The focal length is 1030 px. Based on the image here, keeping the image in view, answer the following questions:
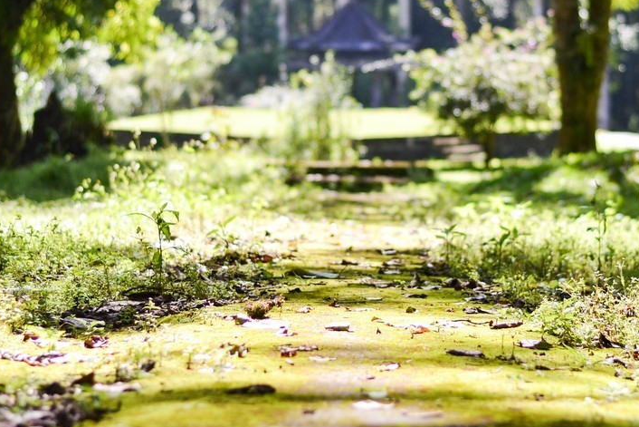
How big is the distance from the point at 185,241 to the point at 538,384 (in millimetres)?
3435

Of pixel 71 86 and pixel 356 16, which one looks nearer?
pixel 71 86

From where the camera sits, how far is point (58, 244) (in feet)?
20.2

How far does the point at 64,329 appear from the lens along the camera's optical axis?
4640 millimetres

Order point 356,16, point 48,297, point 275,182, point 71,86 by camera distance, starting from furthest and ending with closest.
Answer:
point 356,16 → point 71,86 → point 275,182 → point 48,297

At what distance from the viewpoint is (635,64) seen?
51.7 meters

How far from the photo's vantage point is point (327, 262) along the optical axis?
700cm

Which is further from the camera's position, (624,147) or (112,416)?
(624,147)

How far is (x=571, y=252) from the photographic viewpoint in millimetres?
6408

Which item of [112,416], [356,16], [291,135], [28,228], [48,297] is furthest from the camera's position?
[356,16]

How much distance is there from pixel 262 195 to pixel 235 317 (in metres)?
6.17

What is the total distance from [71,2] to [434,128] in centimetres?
899

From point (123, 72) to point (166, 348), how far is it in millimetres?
27525

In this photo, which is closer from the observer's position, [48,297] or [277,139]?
[48,297]

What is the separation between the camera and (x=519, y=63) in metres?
16.9

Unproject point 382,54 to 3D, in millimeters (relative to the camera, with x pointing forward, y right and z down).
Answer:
(41452, 2548, -6426)

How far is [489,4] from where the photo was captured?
48666 mm

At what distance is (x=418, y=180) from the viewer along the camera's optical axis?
14.9 m

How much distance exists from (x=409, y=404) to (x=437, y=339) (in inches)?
45.6

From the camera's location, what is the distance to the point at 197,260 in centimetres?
620

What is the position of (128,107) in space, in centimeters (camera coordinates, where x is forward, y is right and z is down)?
(3097, -569, -316)

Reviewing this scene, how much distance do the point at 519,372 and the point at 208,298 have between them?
1990mm

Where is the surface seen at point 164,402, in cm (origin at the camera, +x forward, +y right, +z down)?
(341, -50, 61)
